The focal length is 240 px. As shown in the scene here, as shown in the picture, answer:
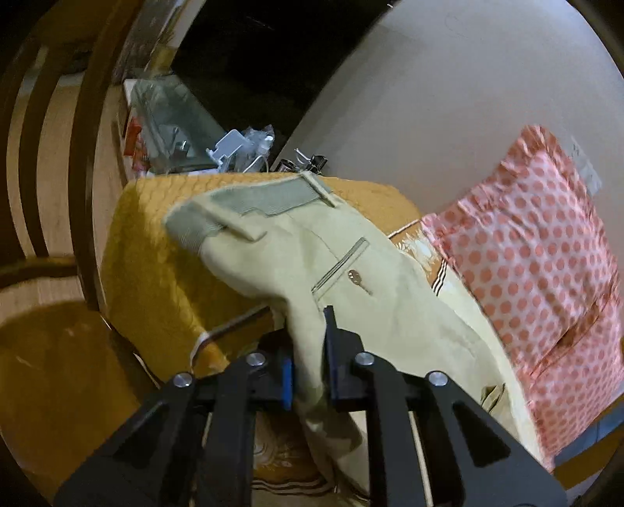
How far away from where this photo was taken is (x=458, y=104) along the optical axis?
0.460 meters

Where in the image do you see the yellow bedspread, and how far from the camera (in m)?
[148, 265], 0.130 m

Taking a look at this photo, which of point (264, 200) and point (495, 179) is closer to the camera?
point (264, 200)

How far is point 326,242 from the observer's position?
0.185 meters

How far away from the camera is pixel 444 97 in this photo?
478 millimetres

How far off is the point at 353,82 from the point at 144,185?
748mm

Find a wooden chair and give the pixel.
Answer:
[47, 218]

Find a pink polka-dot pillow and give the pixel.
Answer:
[538, 250]

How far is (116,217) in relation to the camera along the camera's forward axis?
0.465 feet

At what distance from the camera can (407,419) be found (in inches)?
1.96

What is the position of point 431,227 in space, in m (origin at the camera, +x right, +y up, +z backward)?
(0.280, 0.066, -0.501)

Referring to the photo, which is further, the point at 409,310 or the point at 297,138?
the point at 297,138

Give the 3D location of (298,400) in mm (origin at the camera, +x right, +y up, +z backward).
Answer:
(-5, -56, -80)

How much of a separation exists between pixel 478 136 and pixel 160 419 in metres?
0.734

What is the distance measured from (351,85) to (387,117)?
175mm

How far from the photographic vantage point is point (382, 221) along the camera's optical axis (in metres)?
0.351

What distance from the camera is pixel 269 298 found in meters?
0.098

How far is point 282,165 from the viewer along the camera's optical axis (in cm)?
69.3

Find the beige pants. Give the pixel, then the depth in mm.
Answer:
[351, 281], 168 mm

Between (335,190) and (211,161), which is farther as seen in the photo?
(211,161)

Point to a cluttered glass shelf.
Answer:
[176, 129]

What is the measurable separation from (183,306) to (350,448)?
112 mm
